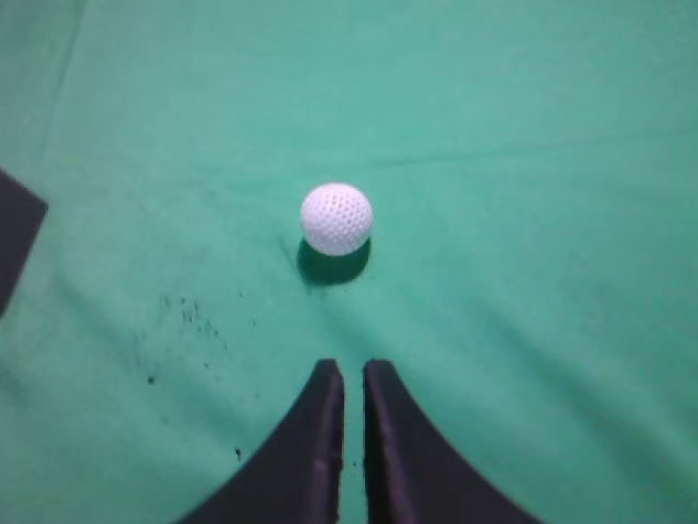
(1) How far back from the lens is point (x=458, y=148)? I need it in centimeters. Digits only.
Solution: 32.5
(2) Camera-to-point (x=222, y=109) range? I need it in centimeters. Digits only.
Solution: 37.8
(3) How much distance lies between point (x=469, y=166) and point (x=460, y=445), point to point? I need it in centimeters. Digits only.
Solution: 15.6
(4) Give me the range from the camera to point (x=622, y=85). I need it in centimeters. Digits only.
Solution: 32.1
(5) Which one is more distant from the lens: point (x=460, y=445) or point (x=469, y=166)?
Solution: point (x=469, y=166)
